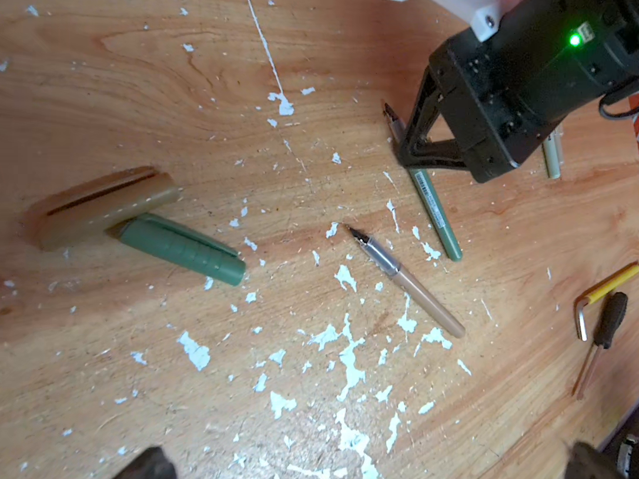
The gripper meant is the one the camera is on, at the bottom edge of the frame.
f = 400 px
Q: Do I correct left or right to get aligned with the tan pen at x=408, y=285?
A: Right
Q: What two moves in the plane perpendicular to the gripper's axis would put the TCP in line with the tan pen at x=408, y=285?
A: Right: 1.4 inches; down: 2.4 inches
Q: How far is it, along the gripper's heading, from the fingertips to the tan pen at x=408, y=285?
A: Approx. 6.8 inches
